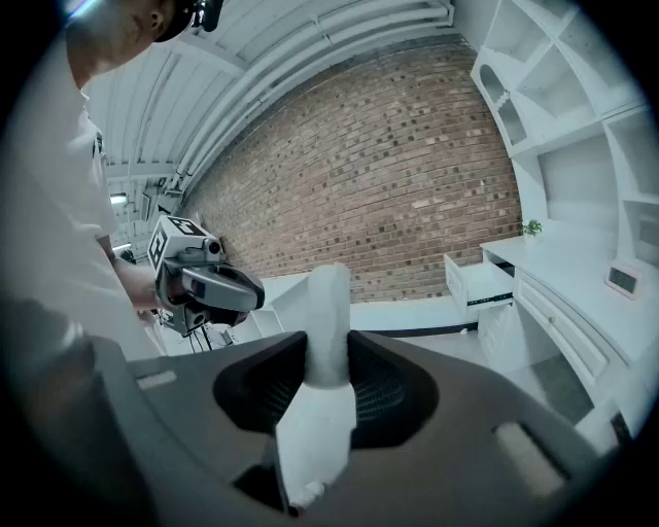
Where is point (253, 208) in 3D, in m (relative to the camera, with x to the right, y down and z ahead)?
(-0.858, -0.577, 1.603)

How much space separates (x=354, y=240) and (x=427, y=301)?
0.782 meters

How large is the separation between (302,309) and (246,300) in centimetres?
115.9

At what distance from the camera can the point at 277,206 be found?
57.60 inches

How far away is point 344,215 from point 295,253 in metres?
0.635

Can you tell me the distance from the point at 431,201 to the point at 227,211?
229.2 centimetres

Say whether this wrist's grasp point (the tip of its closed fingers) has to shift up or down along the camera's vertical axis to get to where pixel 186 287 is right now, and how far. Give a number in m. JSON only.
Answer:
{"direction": "up", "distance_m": 0.021}

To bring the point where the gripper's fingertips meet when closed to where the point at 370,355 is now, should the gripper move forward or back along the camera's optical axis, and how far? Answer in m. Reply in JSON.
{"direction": "back", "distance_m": 0.031}

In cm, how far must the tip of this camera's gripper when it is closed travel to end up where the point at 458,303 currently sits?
94.1

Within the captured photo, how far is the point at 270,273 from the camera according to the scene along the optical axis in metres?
1.779

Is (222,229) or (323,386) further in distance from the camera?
(222,229)

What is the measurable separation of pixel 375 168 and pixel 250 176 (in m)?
1.332

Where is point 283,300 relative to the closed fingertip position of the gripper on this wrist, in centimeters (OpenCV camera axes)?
(-32.6, 23.8, 96.6)

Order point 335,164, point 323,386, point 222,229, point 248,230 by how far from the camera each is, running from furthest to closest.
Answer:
point 222,229 > point 248,230 > point 335,164 > point 323,386

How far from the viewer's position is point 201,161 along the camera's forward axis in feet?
5.092

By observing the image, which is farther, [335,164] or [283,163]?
[283,163]

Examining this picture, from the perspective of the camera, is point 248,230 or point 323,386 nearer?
point 323,386

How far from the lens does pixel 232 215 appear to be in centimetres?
180.0

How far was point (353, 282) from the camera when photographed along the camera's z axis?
1364mm

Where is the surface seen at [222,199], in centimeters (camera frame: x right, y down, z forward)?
(-146.4, -82.7, 180.3)

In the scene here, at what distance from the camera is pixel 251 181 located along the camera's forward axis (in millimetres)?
1513

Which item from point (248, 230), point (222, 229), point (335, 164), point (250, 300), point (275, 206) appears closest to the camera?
point (250, 300)

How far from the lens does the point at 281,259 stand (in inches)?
64.52

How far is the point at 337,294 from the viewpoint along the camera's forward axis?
0.352 ft

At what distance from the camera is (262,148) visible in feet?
4.407

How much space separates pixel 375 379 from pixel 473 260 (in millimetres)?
1330

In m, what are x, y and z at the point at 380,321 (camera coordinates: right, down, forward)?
(0.451, 0.557, 1.302)
